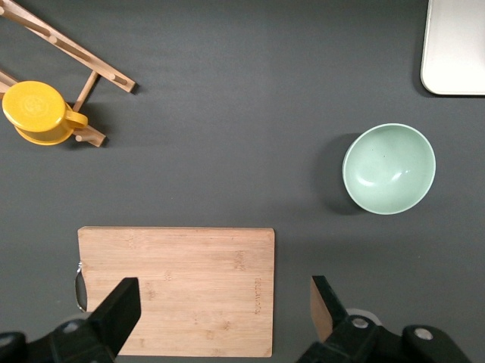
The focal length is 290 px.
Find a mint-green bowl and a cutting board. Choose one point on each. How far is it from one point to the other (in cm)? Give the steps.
Mint-green bowl: at (389, 162), depth ≈ 46.6 cm
Cutting board: at (206, 277), depth ≈ 50.0 cm
Difference in the image plane ≈ 35.4 cm
Depth difference = 50.0 - 46.6 = 3.4 cm
Distance = √(difference in the image plane² + depth difference²) = √(35.4² + 3.4²) = 35.6 cm
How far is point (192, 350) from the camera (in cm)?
52.4
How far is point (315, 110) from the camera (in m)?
0.465
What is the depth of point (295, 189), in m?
0.486
